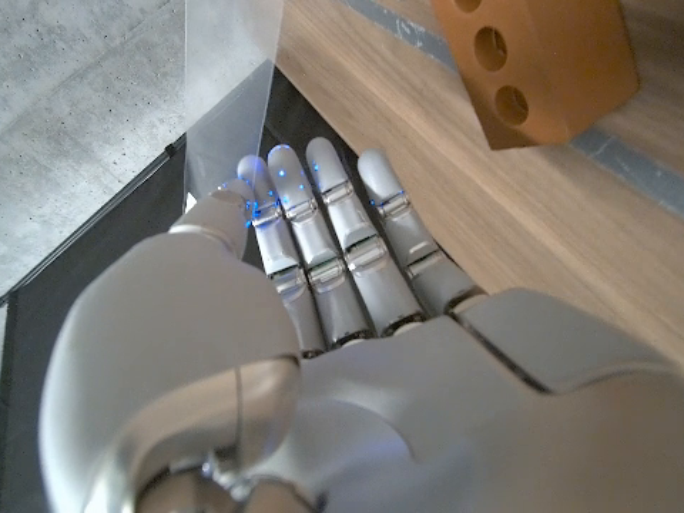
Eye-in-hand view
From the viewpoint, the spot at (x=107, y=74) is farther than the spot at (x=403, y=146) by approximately 27.7 centimetres.
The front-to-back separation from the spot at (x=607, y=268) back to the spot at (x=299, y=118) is 41.9 centimetres.
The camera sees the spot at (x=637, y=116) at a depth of 17.0 centimetres.
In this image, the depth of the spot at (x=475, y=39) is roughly 17.9 centimetres.
